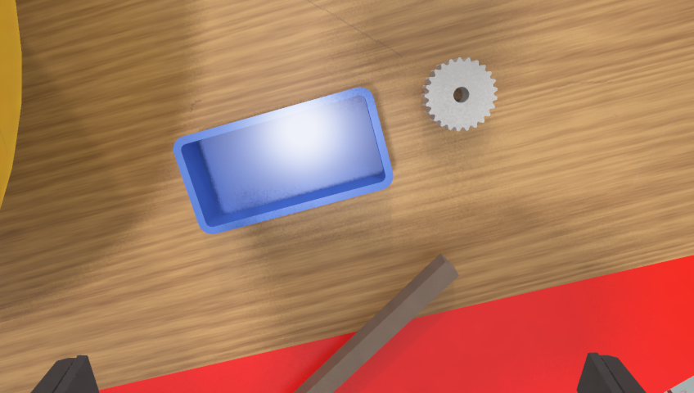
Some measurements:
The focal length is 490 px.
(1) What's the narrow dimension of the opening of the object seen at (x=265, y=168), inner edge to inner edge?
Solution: 1.3in
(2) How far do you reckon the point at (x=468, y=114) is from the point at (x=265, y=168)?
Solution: 3.3in
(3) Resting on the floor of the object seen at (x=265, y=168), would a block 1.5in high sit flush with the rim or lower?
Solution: no
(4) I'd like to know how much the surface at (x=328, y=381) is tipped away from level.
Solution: 0°
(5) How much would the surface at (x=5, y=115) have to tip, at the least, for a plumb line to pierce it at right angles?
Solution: 72°
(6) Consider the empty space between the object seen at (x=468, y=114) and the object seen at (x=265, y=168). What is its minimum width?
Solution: 0.7in
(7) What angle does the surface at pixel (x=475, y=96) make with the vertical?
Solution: 90°
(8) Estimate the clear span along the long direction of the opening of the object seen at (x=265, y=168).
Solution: 2.8in
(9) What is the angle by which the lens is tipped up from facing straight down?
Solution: 12°
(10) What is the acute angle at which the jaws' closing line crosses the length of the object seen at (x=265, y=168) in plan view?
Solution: 16°
